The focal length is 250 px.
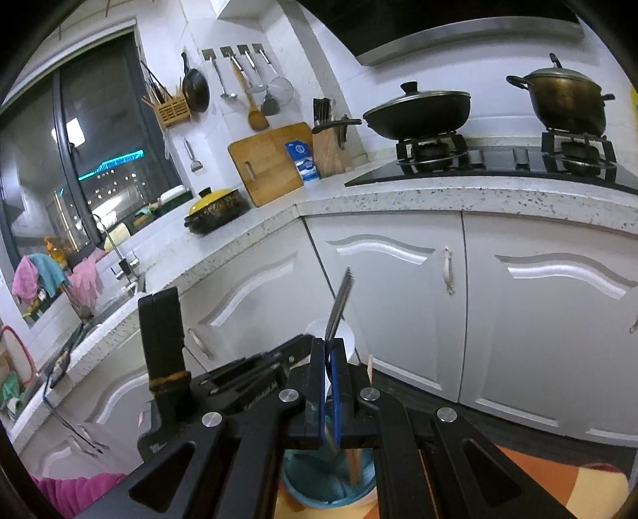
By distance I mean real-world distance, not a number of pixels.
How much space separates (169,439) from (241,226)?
2.100ft

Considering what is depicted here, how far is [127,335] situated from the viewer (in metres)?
0.41

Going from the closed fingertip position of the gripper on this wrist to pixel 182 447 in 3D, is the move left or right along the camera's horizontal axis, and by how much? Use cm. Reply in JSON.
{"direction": "left", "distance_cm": 4.1}

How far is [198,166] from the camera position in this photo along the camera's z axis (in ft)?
3.03

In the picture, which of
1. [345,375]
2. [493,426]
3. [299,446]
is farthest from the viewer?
[493,426]

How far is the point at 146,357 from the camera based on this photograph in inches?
4.35

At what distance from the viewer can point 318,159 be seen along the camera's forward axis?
92.2cm

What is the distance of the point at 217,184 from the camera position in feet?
3.33

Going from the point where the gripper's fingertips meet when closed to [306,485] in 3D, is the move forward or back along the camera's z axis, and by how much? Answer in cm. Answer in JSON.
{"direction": "forward", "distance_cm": 6.7}

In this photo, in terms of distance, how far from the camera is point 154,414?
0.346ft

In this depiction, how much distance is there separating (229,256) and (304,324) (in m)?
0.34

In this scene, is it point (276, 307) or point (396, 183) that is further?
point (276, 307)

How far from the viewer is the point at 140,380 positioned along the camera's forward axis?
0.45 metres

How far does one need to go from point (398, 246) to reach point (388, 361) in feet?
1.68

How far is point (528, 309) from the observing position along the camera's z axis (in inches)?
13.65

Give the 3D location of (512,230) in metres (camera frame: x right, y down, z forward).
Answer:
(0.315, -0.087, 0.308)

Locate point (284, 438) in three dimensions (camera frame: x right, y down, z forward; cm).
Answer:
(-1.2, 5.0, 6.8)

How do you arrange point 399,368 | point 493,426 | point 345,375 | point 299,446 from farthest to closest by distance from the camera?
point 399,368 > point 493,426 > point 345,375 > point 299,446

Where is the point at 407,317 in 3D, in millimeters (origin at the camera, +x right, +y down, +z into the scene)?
(235, 92, 636)

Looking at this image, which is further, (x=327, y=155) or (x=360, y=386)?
(x=327, y=155)

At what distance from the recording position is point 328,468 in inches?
8.55

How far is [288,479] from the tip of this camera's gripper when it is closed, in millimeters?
185

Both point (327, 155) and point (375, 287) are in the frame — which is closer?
point (375, 287)

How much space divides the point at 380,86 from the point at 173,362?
1117 mm

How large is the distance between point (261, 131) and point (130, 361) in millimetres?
926

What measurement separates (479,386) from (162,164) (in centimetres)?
155.7

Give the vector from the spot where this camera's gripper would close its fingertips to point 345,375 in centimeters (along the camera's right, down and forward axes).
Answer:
(0.8, 0.0, -3.7)
